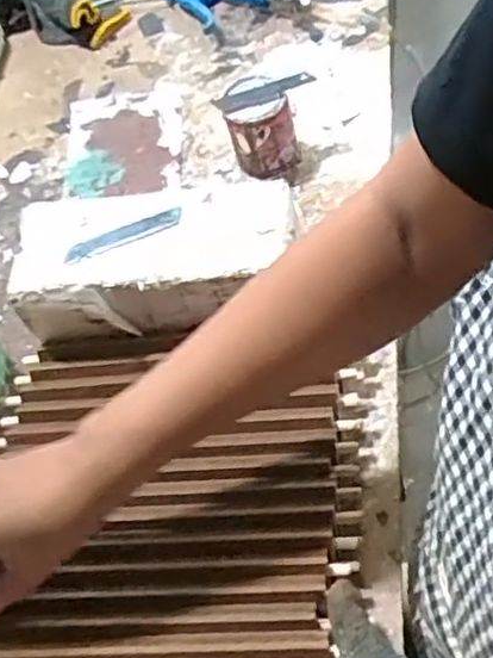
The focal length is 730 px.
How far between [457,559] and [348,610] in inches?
6.34

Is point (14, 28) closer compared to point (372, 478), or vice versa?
point (372, 478)

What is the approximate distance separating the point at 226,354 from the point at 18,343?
1.115ft

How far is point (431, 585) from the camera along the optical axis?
40.5cm

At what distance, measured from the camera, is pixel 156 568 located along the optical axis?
49.6cm

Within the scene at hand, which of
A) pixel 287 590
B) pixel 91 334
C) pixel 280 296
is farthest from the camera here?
pixel 91 334

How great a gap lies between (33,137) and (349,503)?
603 millimetres

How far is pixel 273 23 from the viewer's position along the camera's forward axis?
92.3 centimetres

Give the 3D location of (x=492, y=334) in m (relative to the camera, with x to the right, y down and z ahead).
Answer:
(0.094, 0.002, 0.272)

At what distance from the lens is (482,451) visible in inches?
11.09

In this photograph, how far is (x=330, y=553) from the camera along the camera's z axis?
0.482 meters

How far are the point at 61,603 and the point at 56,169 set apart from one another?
511mm

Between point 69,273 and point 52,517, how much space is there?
223mm

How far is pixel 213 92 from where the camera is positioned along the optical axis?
0.874 meters

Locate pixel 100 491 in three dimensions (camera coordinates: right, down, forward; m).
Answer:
(-0.085, 0.097, 0.434)

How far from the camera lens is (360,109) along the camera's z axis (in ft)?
2.611

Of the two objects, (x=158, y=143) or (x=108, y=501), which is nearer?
(x=108, y=501)

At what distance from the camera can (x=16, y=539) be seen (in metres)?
0.435

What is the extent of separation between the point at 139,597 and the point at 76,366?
21.2 cm

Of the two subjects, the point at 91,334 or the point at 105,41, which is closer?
the point at 91,334

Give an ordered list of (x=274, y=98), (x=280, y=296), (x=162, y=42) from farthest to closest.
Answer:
(x=162, y=42) → (x=274, y=98) → (x=280, y=296)

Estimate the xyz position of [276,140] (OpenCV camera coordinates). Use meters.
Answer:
(0.032, -0.183, 0.739)

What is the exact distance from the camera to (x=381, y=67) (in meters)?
0.838
